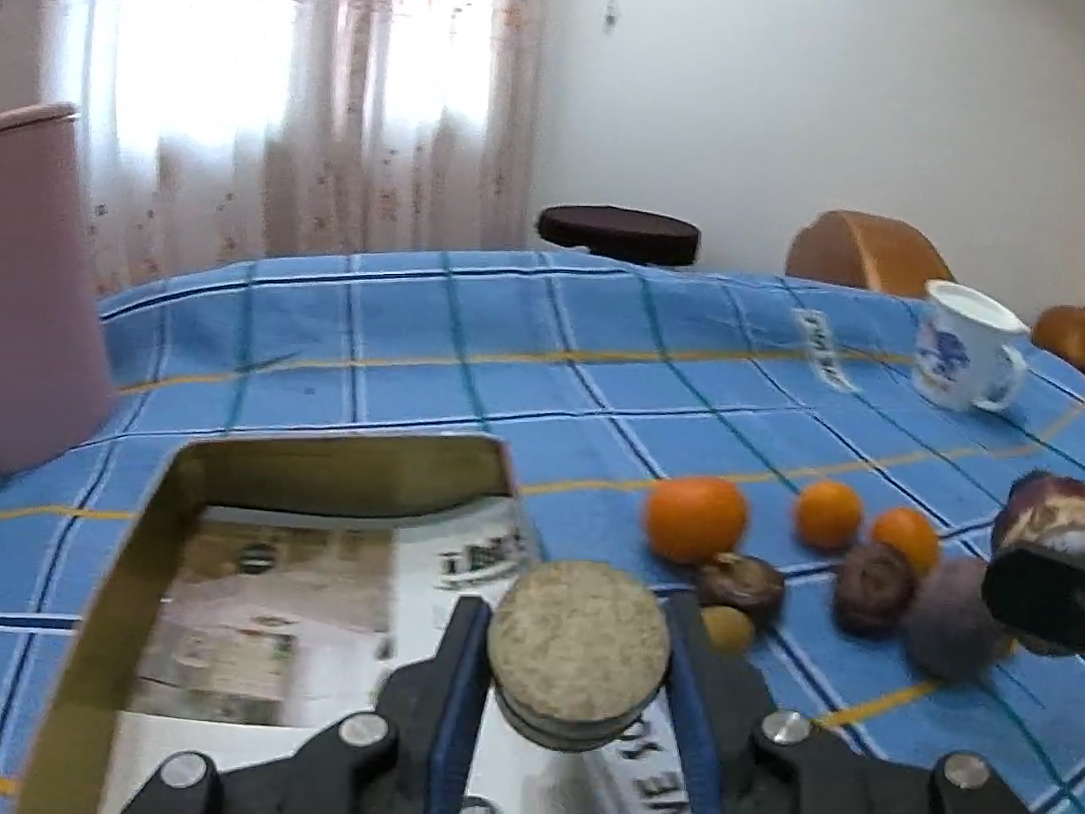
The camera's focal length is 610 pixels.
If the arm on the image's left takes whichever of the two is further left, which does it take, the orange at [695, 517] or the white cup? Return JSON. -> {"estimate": "the orange"}
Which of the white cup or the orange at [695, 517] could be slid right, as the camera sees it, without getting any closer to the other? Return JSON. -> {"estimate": "the white cup"}
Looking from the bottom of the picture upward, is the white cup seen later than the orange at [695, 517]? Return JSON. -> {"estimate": "yes"}
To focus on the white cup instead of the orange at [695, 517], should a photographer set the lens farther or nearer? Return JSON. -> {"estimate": "farther"}
